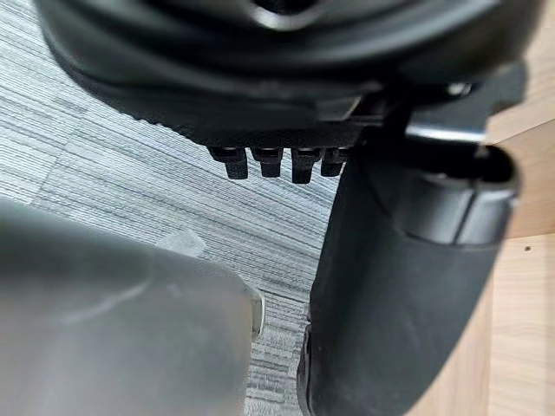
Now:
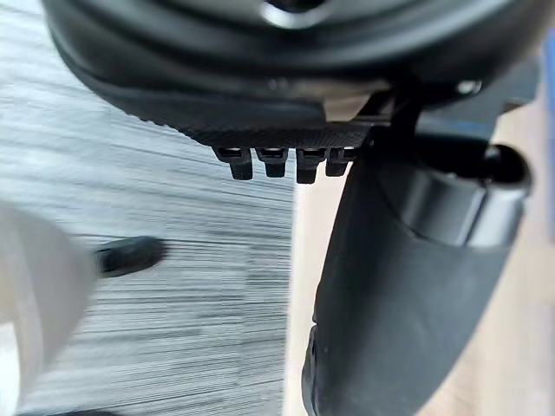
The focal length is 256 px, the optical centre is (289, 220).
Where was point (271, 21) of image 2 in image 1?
moved
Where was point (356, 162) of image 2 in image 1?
on the gripper
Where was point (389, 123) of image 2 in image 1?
on the gripper
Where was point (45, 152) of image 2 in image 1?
[135, 162]
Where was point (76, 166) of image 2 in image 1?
[161, 183]
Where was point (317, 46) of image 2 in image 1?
on the gripper
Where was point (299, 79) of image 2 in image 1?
on the gripper
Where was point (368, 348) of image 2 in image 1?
on the gripper
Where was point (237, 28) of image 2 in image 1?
on the gripper
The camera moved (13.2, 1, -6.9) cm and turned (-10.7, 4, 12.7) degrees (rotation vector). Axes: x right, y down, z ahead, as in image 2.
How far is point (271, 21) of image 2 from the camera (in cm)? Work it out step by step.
Same point in image 1: it moved, so can't triangulate
Estimated depth ≈ 3.8 cm
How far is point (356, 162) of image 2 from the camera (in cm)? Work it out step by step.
Same point in image 1: it moves with the camera, so can't triangulate
Estimated depth ≈ 5.6 cm
